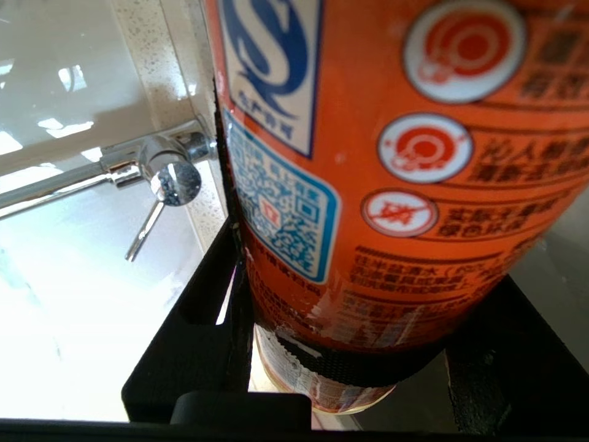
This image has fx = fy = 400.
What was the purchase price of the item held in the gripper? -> The purchase price cannot be determined from the photograph.
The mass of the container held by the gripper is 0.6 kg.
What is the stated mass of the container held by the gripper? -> The stated mass of the container is 0.6 kg.
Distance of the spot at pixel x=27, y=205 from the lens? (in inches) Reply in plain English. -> Depth: 15.7 in.
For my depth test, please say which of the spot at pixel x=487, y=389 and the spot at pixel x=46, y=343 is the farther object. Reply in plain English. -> The spot at pixel x=46, y=343, by depth.
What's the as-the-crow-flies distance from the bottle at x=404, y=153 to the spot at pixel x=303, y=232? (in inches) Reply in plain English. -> 0.9 in or so.
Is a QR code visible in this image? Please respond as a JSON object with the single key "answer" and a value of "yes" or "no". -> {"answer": "yes"}
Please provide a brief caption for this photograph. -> Gripper holding a container beside a faucet
